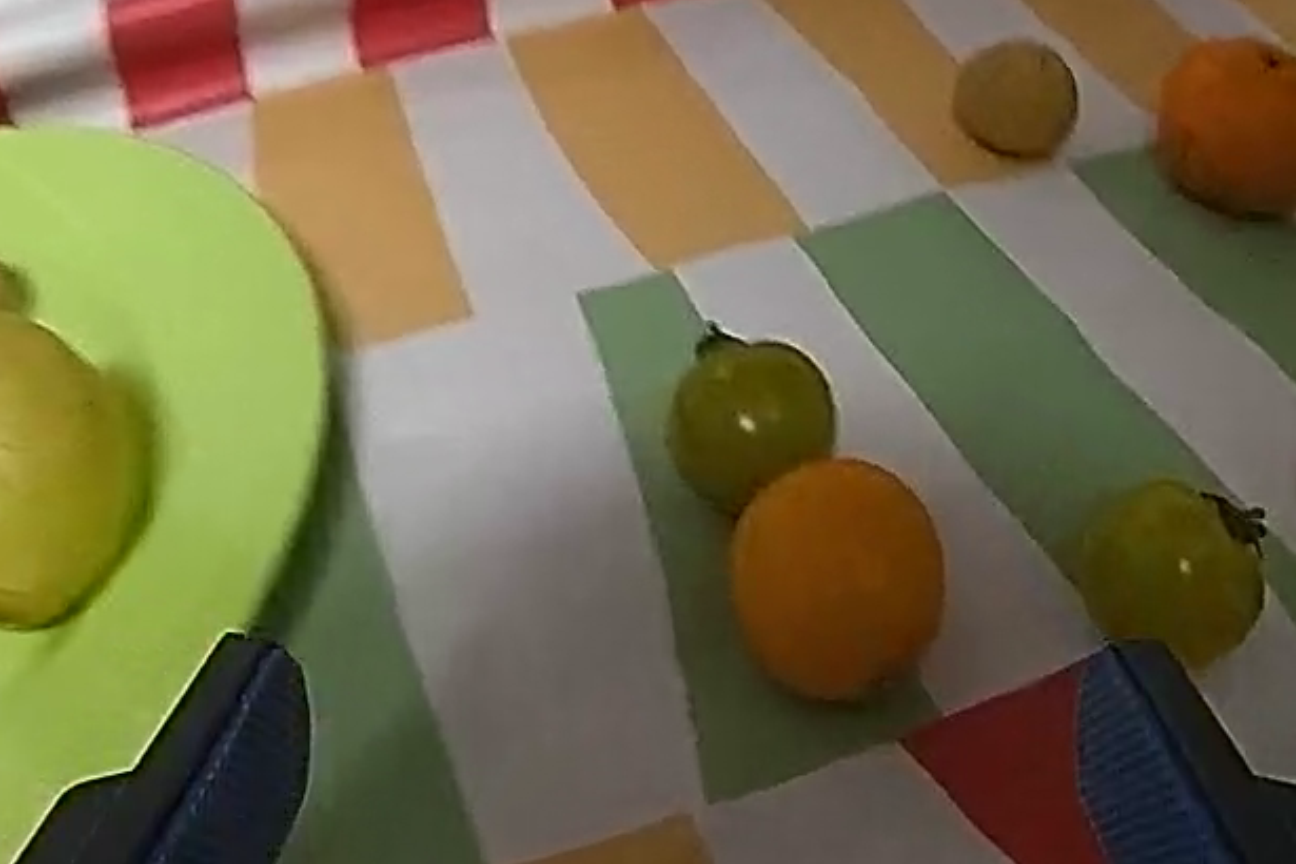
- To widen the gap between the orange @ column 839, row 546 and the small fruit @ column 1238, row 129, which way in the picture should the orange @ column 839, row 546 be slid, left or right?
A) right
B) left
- B
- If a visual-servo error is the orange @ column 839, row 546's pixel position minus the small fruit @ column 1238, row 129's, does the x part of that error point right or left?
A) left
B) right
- A
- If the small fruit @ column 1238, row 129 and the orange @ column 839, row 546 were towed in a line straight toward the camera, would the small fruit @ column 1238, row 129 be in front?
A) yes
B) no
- B
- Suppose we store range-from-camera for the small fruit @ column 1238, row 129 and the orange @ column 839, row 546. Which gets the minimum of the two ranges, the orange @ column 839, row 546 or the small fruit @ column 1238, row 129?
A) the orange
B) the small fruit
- A
